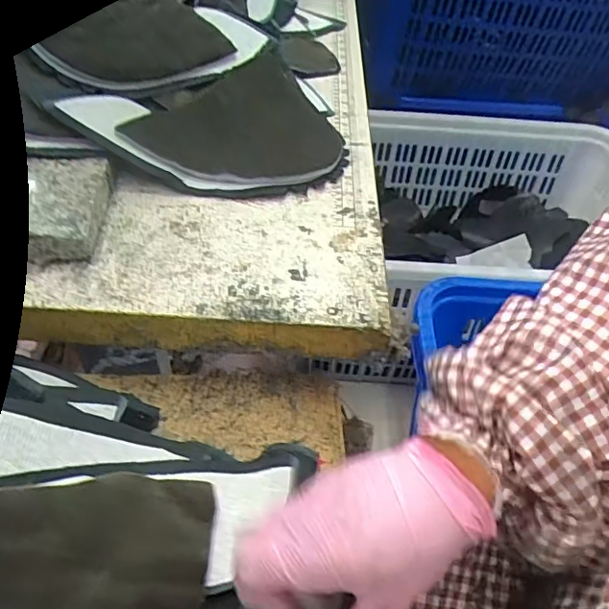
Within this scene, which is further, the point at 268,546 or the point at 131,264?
the point at 131,264

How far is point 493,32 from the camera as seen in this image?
4.338 feet

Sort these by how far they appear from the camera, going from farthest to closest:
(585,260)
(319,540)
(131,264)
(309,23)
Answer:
(309,23), (131,264), (585,260), (319,540)

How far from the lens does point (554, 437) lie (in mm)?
243

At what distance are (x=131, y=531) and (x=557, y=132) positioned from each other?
1360 millimetres

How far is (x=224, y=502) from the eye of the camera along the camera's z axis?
327 mm

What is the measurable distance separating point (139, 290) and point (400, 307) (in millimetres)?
728

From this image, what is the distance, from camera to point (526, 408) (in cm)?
25.0

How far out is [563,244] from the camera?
1.187 meters

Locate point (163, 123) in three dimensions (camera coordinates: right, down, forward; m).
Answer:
(-0.132, -0.170, 0.512)

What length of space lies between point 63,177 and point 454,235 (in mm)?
1014

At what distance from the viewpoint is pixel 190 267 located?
40.0cm

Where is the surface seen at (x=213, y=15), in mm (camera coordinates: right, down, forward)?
(-97, -307, 582)

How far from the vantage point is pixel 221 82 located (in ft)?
1.782

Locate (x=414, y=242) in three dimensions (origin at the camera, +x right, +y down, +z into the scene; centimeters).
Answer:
(25.3, -14.3, 125.8)

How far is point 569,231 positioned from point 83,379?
113.2 cm

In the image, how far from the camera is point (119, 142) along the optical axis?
460 millimetres

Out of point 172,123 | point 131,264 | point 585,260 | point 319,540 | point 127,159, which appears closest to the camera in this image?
point 319,540

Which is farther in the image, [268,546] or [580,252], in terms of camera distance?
[580,252]

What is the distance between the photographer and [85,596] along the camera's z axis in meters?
0.256

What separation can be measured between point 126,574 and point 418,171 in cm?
128.6

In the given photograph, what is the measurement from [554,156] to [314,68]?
887 millimetres
